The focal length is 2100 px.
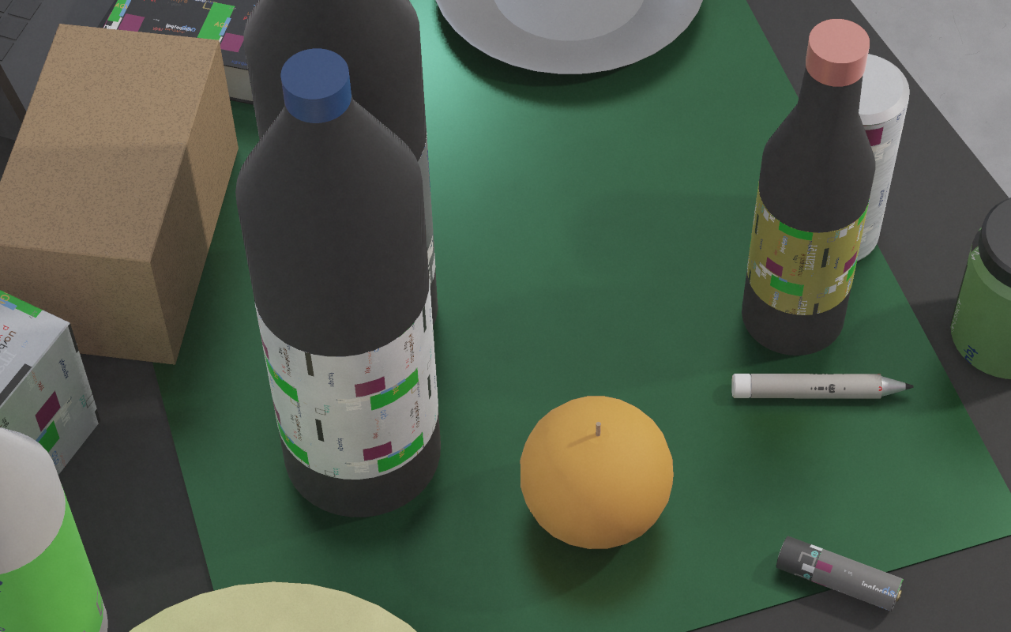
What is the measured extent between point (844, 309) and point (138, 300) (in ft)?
1.308

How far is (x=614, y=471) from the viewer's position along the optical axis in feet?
3.552

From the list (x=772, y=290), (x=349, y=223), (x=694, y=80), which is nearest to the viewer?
(x=349, y=223)

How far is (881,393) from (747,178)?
0.176 metres

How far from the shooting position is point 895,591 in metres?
1.100

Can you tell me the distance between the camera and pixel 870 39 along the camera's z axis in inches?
53.38

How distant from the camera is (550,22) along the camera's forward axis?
1.360 metres

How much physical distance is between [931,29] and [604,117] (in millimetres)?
1219

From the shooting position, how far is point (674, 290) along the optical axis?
4.062 feet

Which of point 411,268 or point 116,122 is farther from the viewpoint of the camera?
point 116,122

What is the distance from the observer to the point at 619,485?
108.3 centimetres

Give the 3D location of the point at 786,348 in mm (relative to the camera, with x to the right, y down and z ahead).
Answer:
(161, 19, 1206)

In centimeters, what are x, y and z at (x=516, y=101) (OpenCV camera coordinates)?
(0.7, -13.6, 132.6)

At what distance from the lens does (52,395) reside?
112.7cm

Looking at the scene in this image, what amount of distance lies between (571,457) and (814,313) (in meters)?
0.182

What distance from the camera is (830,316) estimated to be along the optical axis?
1186 millimetres
